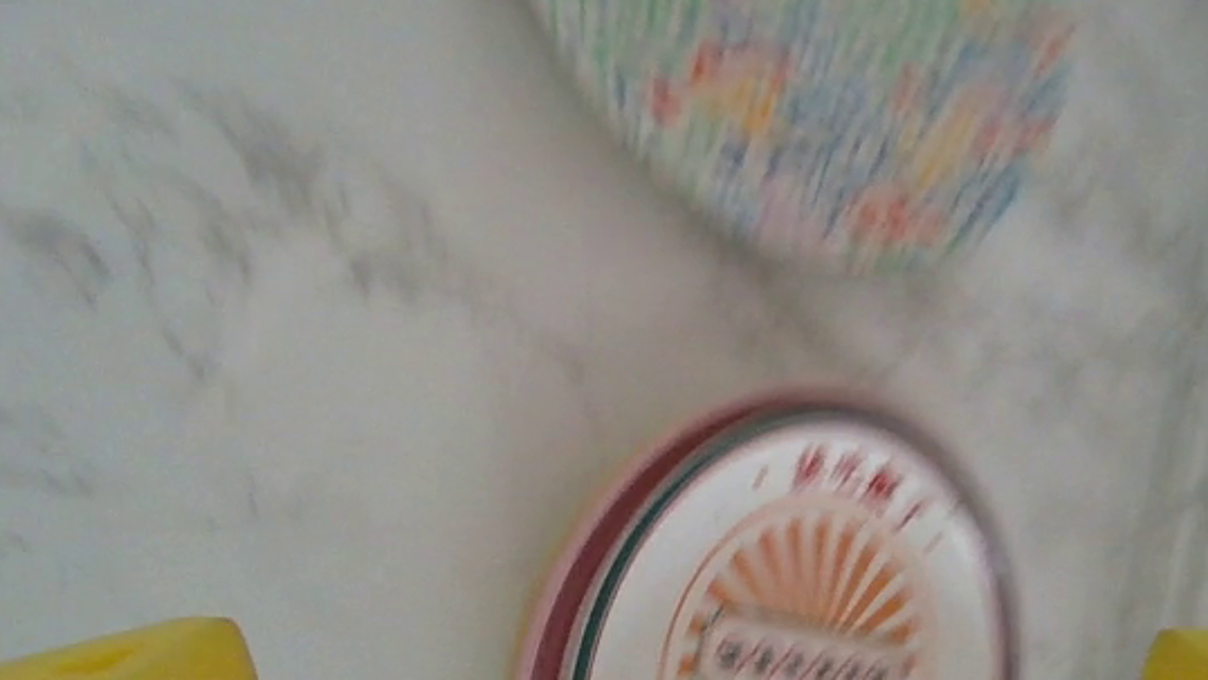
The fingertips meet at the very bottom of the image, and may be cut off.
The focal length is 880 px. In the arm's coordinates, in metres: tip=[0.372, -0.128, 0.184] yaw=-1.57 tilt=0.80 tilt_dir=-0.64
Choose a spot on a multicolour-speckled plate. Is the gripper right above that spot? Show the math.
Multicolour-speckled plate: at (813, 43)
Going straight down, the gripper lands at: (371, 554)
Error right in the image ≈ 0.140 m
Error up in the image ≈ 0.177 m
Image right, in the arm's axes = (cos(yaw), sin(yaw)) = (cos(-1.57), sin(-1.57)) = (0.001, -1.000)
Image up, in the arm's axes = (-sin(yaw), cos(yaw)) = (1.000, 0.001)
Move = error right × image right + error up × image up = 0.140 × (0.001, -1.000) + 0.177 × (1.000, 0.001) = (0.177, -0.140) m
Target = tip + move = (0.372, -0.128) + (0.177, -0.140) = (0.549, -0.268) m
Distance to move = √(0.177² + (-0.140)²) = 0.226 m
Lined up (within 0.02 m)? 0.226 ≥ 0.02, so no
